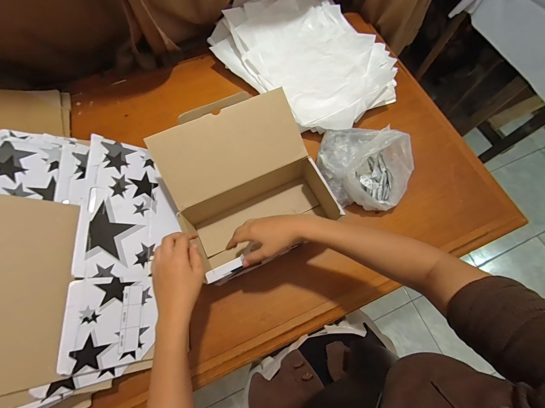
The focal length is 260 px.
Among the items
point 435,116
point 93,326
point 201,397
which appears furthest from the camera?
point 201,397

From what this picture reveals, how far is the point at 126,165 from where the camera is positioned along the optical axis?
0.526 m

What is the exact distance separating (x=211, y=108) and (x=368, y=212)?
0.399 meters

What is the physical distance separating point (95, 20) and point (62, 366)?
73.7 centimetres

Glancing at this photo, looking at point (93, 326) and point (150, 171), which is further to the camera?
point (150, 171)

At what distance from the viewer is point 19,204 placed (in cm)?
41.1

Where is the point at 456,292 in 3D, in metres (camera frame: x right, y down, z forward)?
(0.206, 0.099, 0.288)

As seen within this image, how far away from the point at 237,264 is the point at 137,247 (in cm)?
20.5

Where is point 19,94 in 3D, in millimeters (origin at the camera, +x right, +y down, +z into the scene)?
(-622, -268, 629)

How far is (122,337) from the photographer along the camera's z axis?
0.445 metres

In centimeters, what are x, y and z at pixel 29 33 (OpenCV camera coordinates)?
(-56.5, -39.6, 59.5)

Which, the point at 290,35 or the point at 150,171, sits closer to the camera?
the point at 150,171

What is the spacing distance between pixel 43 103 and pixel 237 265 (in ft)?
2.106

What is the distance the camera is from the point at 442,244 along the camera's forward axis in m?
0.587

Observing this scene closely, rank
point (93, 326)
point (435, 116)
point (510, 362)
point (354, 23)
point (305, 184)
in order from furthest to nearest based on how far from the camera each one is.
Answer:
1. point (354, 23)
2. point (435, 116)
3. point (305, 184)
4. point (93, 326)
5. point (510, 362)

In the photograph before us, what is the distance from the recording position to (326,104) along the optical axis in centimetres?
63.6

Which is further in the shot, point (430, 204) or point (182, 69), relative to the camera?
point (182, 69)

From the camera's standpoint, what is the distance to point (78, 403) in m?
0.452

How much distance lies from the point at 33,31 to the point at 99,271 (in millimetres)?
596

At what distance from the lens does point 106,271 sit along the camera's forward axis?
0.451 m

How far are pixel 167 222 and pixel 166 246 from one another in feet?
0.543

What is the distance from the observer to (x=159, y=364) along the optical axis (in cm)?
32.2

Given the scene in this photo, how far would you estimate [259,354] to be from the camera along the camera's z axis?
19.73 inches
